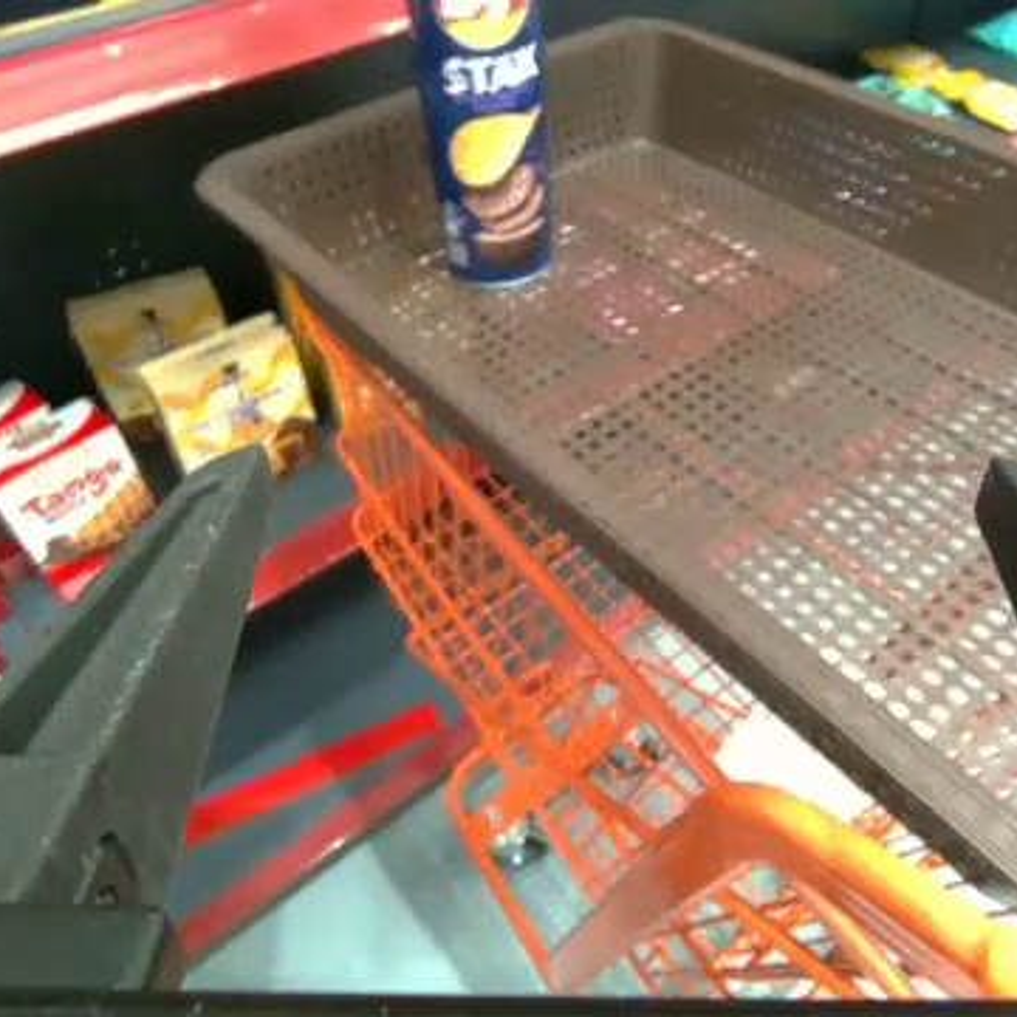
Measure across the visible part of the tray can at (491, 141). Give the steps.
True span ≈ 6.3 cm
Edge pixels: (428, 145), (546, 139)
Span in the image = √((546 − 428)² + (145 − 139)²) = 118 px
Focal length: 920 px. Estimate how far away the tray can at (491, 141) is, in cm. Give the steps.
Depth = focal length × true span / span in the image = 920 × 6.3 / 118 = 49.1 cm
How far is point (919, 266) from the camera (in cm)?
54.3
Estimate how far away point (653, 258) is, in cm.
55.0
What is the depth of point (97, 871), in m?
0.07
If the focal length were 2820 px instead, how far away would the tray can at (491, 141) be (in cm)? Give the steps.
Depth = focal length × true span / span in the image = 2820 × 6.3 / 118 = 150.6 cm
